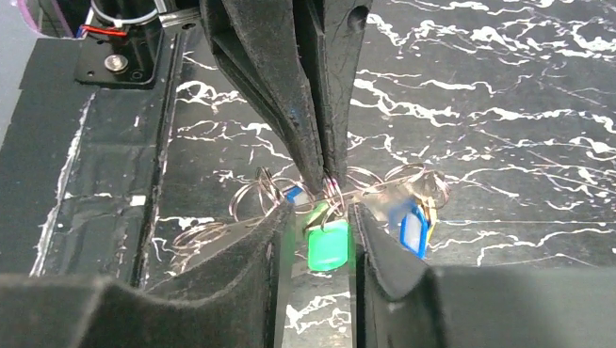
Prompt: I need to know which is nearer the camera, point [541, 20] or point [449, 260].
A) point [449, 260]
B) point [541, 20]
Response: A

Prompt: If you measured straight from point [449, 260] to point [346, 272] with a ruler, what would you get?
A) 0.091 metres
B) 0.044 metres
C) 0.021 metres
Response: A

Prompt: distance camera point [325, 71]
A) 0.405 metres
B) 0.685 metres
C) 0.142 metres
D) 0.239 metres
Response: C

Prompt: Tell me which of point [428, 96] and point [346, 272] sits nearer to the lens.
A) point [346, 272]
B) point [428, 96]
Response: A

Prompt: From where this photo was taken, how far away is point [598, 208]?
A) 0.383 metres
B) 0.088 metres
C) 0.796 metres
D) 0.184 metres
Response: A

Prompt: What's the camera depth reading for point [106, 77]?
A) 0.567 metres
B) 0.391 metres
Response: B

